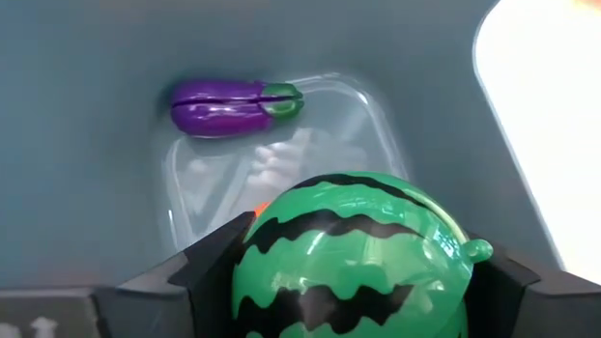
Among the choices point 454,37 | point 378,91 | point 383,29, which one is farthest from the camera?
point 378,91

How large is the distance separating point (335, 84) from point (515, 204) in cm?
12.2

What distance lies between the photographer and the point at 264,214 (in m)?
0.080

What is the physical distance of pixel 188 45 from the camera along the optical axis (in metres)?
0.158

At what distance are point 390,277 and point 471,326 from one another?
2.7 cm

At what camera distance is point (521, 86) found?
0.763ft

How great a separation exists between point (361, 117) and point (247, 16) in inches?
3.63

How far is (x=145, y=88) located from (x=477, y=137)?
167 mm

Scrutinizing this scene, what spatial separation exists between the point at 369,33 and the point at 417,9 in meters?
0.029

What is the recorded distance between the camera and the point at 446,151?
0.169 m

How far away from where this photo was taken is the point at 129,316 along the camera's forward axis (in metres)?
0.041

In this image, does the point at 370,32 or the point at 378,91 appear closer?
the point at 370,32

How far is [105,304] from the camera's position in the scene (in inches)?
1.46

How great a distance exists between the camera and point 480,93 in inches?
5.64

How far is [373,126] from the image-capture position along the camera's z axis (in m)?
0.204

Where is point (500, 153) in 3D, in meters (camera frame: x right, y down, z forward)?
(0.091, -0.007, 0.140)

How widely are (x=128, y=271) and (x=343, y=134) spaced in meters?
0.138

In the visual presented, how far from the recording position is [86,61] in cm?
12.2

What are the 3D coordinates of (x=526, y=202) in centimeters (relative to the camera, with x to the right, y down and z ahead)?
(9.7, 1.4, 13.3)

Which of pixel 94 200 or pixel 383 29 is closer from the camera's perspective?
pixel 94 200

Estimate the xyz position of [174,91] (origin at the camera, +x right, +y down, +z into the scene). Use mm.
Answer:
(-68, -42, 170)

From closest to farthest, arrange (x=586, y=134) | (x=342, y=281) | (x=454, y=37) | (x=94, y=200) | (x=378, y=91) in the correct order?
(x=342, y=281), (x=94, y=200), (x=454, y=37), (x=378, y=91), (x=586, y=134)

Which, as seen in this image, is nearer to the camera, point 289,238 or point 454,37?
point 289,238
